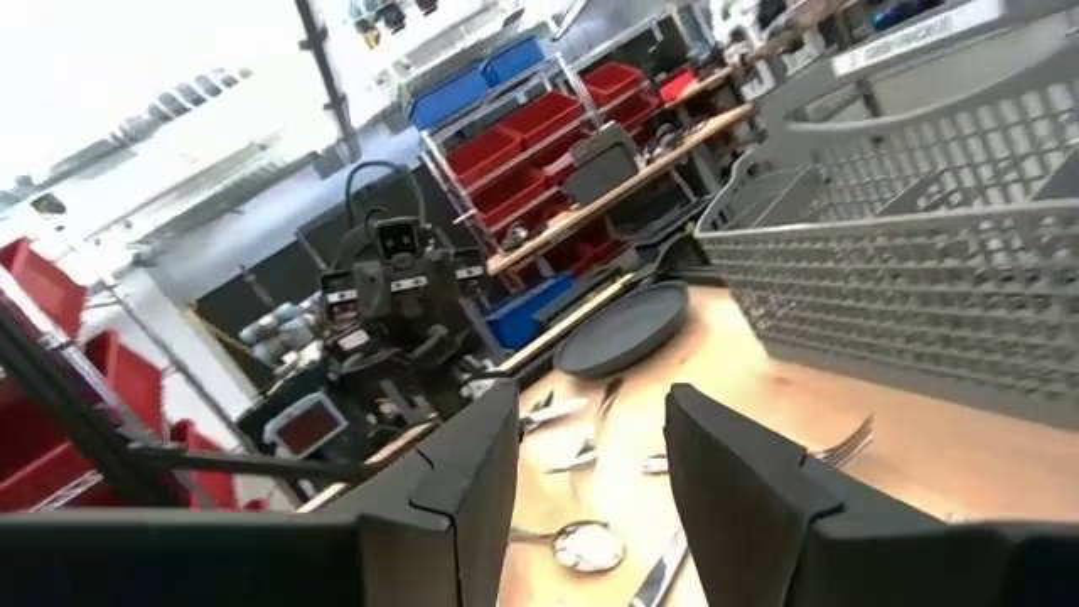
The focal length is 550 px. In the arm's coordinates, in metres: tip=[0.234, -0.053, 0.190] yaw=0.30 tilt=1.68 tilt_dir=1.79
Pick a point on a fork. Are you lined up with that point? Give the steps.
Fork: at (585, 454)
Going straight down, the gripper lands: below the picture
Offset right in the picture ≈ -0.092 m
Offset up in the picture ≈ 0.363 m
Picture right, in the arm's axes = (cos(yaw), sin(yaw)) = (cos(0.30), sin(0.30)) = (0.955, 0.296)
Picture up, in the arm's axes = (-sin(yaw), cos(yaw)) = (-0.296, 0.955)
Move = offset right · picture right + offset up · picture up = -0.092 · (0.955, 0.296) + 0.363 · (-0.296, 0.955) = (-0.195, 0.319) m
Goal = tip + move = (0.234, -0.053) + (-0.195, 0.319) = (0.039, 0.266) m
Distance to move = √((-0.195)² + 0.319²) = 0.374 m
Lined up (within 0.02 m)? 0.374 ≥ 0.02, so no
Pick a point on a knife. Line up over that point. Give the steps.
Knife: at (653, 582)
Going straight down, the gripper lands: below the picture
Offset right in the picture ≈ -0.063 m
Offset up in the picture ≈ 0.181 m
Picture right, in the arm's axes = (cos(yaw), sin(yaw)) = (cos(0.30), sin(0.30)) = (0.955, 0.296)
Picture up, in the arm's axes = (-sin(yaw), cos(yaw)) = (-0.296, 0.955)
Move = offset right · picture right + offset up · picture up = -0.063 · (0.955, 0.296) + 0.181 · (-0.296, 0.955) = (-0.114, 0.154) m
Goal = tip + move = (0.234, -0.053) + (-0.114, 0.154) = (0.120, 0.101) m
Distance to move = √((-0.114)² + 0.154²) = 0.192 m
Already lined up (within 0.02 m)? 0.192 ≥ 0.02, so no
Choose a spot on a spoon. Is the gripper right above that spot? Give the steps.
Spoon: at (585, 545)
Going straight down, the gripper lands: below the picture
Offset right in the picture ≈ -0.103 m
Offset up in the picture ≈ 0.241 m
Picture right, in the arm's axes = (cos(yaw), sin(yaw)) = (cos(0.30), sin(0.30)) = (0.955, 0.296)
Picture up, in the arm's axes = (-sin(yaw), cos(yaw)) = (-0.296, 0.955)
Move = offset right · picture right + offset up · picture up = -0.103 · (0.955, 0.296) + 0.241 · (-0.296, 0.955) = (-0.170, 0.200) m
Goal = tip + move = (0.234, -0.053) + (-0.170, 0.200) = (0.064, 0.147) m
Distance to move = √((-0.170)² + 0.200²) = 0.262 m
Lined up (within 0.02 m)? 0.262 ≥ 0.02, so no
